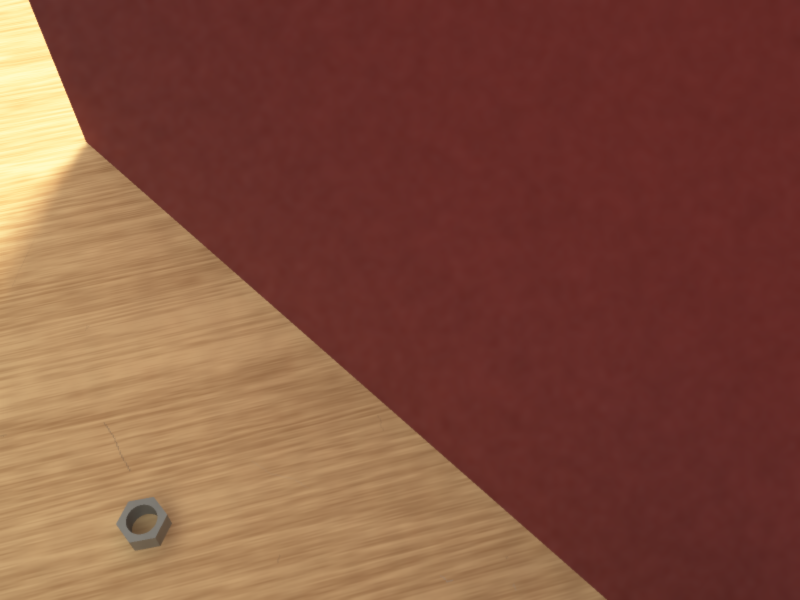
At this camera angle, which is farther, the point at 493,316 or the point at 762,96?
the point at 493,316

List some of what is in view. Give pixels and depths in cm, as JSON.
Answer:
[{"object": "nut", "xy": [138, 511], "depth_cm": 20.4}]

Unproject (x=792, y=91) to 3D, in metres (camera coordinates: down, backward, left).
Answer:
(-0.020, -0.086, -0.037)

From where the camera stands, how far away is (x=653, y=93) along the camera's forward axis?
9.9 cm

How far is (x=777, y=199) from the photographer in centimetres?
9.5

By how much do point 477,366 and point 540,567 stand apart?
0.179 feet

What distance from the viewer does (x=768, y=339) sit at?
0.109 m

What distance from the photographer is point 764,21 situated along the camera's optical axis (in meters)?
0.084

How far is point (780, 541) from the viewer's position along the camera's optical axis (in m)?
0.133

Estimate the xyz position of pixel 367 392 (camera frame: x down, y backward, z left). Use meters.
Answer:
(0.023, -0.224, 0.008)

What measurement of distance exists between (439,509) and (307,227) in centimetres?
7.0

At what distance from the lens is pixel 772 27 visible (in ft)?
0.275

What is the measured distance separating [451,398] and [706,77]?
0.108 meters

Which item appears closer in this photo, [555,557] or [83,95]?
[555,557]

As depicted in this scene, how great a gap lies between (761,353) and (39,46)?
0.267m

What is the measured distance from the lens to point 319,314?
21.8 cm

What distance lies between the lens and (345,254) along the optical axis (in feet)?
0.608

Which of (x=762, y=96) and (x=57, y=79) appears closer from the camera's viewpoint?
(x=762, y=96)
